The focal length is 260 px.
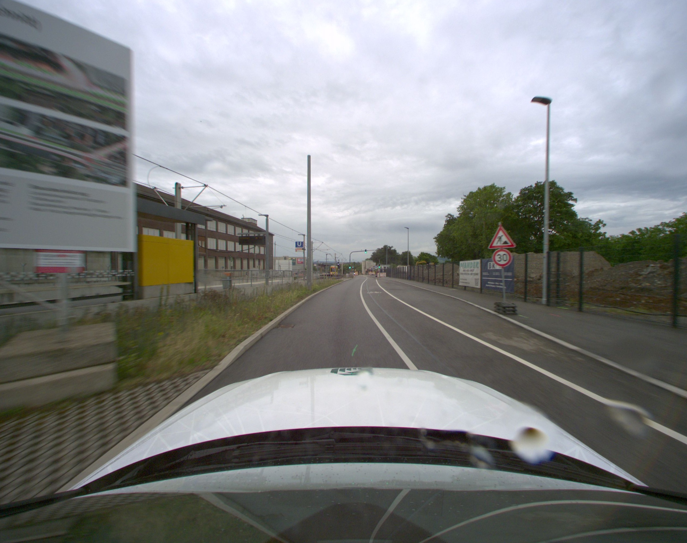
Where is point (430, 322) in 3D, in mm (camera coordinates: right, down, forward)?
(2353, 1486, 7323)

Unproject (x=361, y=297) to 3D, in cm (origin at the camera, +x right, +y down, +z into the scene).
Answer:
(77, 155, 1499)

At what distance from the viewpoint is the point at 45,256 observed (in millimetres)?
3361

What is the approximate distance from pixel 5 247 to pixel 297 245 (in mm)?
20088

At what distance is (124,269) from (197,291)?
42.9 metres

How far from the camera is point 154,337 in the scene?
4542 millimetres

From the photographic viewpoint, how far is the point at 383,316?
851 centimetres

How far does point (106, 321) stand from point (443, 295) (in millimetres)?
14028

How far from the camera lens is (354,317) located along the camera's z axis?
8.44m

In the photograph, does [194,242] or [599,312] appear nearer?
[599,312]

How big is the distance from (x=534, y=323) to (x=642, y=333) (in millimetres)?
1828

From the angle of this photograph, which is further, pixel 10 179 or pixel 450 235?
pixel 450 235

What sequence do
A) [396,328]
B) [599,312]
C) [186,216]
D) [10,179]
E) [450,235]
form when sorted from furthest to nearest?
[450,235] > [186,216] > [599,312] > [396,328] > [10,179]

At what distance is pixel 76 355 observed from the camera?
127 inches

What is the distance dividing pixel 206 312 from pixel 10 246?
14.1 feet

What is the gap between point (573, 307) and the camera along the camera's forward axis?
8.85m

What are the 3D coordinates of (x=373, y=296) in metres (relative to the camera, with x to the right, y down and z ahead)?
(1.50, 1.53, 15.23)

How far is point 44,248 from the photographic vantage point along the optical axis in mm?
3307

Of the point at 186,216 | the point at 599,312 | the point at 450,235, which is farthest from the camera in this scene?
the point at 450,235

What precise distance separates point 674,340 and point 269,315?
9.48 m

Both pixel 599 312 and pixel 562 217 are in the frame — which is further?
pixel 562 217

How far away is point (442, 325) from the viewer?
694 cm

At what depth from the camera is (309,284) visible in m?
19.2
